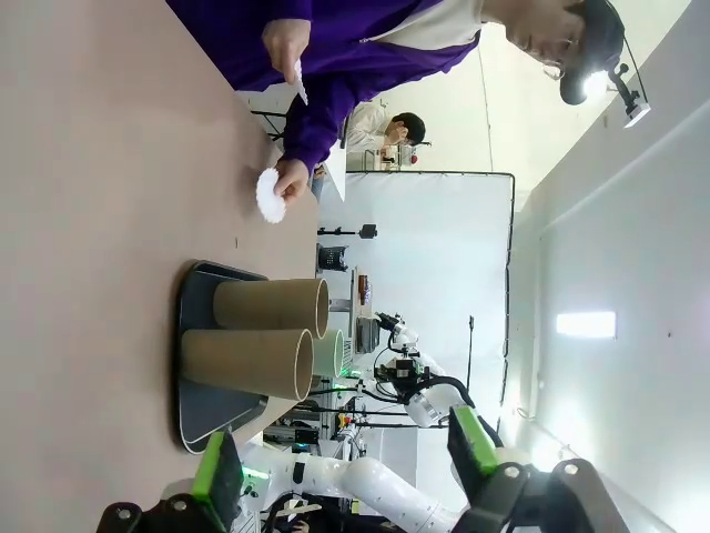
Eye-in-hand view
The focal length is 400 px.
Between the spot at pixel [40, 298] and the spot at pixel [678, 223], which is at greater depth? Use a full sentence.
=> From the camera's viewpoint, the farther of the spot at pixel [40, 298] and the spot at pixel [678, 223] is the spot at pixel [678, 223].
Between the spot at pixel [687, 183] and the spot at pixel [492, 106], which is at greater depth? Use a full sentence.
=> From the camera's viewpoint, the farther of the spot at pixel [687, 183] and the spot at pixel [492, 106] is the spot at pixel [492, 106].
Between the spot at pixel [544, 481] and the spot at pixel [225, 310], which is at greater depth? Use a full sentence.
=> From the camera's viewpoint, the farther of the spot at pixel [544, 481] and the spot at pixel [225, 310] is the spot at pixel [225, 310].
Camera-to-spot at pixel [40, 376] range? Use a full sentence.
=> The camera sees the spot at pixel [40, 376] at a depth of 24.4 cm.
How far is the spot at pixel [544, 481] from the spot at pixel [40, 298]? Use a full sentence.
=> The estimated distance from the spot at pixel [40, 298] to the spot at pixel [544, 481] is 33.4 cm.
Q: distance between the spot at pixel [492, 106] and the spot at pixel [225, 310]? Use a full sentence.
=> The real-world distance between the spot at pixel [492, 106] and the spot at pixel [225, 310] is approximately 399.6 cm.
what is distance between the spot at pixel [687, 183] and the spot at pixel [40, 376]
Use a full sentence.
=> The vector from the spot at pixel [687, 183] to the spot at pixel [40, 376] has a length of 305.5 cm.
